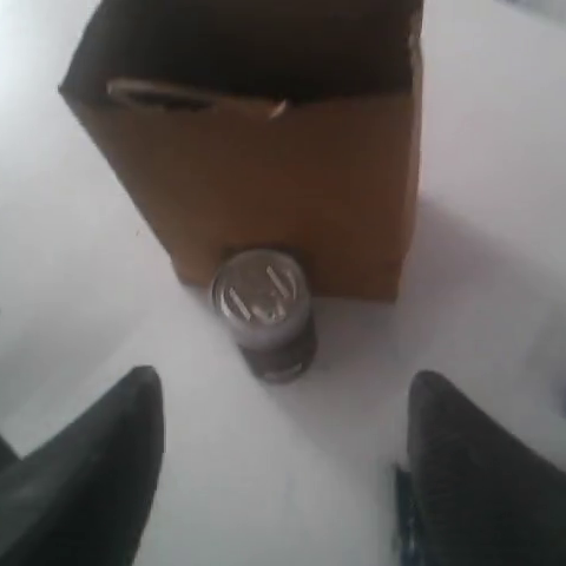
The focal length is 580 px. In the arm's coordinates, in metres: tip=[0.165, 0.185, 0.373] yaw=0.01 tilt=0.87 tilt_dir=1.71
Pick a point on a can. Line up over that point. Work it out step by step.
Can: at (264, 309)
Spot straight below the gripper: (347, 533)
Offset right in the image ≈ -0.048 m
Offset up in the image ≈ 0.135 m
Image right, in the arm's axes = (cos(yaw), sin(yaw)) = (cos(0.01), sin(0.01)) = (1.000, 0.010)
Image up, in the arm's axes = (-sin(yaw), cos(yaw)) = (-0.010, 1.000)
Move = offset right × image right + offset up × image up = -0.048 × (1.000, 0.010) + 0.135 × (-0.010, 1.000) = (-0.049, 0.135) m
Target = tip + move = (0.165, 0.185) + (-0.049, 0.135) = (0.116, 0.320) m
Length of the move = √((-0.049)² + 0.135²) = 0.144 m
Lined up to begin with (within 0.02 m)? 0.144 ≥ 0.02, so no
